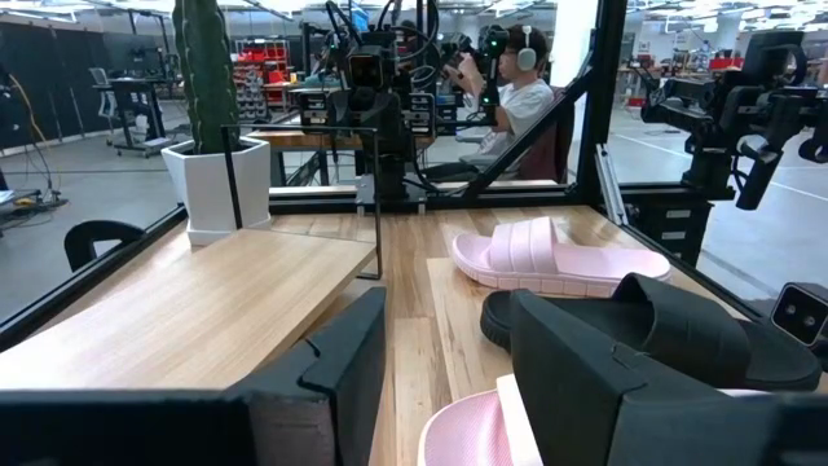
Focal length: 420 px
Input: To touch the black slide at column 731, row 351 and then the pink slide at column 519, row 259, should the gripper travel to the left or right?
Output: left
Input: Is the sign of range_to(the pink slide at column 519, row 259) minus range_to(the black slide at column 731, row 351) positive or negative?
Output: positive
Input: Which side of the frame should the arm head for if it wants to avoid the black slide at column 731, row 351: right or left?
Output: left
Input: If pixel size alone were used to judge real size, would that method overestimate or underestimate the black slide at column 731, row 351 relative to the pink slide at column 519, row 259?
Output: overestimate
